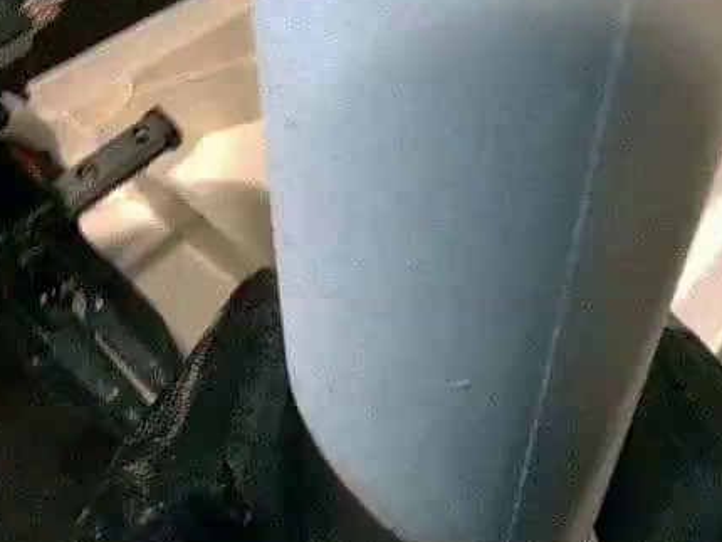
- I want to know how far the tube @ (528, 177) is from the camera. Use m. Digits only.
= 0.047
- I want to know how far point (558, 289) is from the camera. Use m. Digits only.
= 0.053
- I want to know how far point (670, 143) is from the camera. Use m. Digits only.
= 0.047
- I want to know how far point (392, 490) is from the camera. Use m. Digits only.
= 0.068
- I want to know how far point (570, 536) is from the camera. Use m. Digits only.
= 0.075
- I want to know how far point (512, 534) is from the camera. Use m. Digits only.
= 0.070
